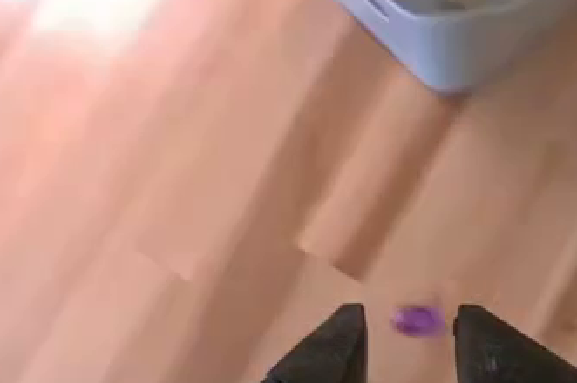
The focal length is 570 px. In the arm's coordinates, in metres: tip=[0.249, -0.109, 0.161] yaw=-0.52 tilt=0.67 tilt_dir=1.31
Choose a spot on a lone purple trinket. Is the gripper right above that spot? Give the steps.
Lone purple trinket: pixel (415, 322)
Spot straight below the gripper: (459, 377)
Error right in the picture: about -0.021 m
Error up in the picture: about 0.026 m
Picture right, in the arm's axes = (cos(yaw), sin(yaw)) = (cos(-0.52), sin(-0.52)) = (0.868, -0.497)
Picture up, in the arm's axes = (-sin(yaw), cos(yaw)) = (0.497, 0.868)
Move = error right * picture right + error up * picture up = -0.021 * (0.868, -0.497) + 0.026 * (0.497, 0.868) = (-0.005, 0.033) m
Goal = tip + move = (0.249, -0.109) + (-0.005, 0.033) = (0.244, -0.076) m
Length of the move = sqrt((-0.005)^2 + 0.033^2) = 0.033 m
Lined up (within 0.02 m)? 0.033 >= 0.02, so no
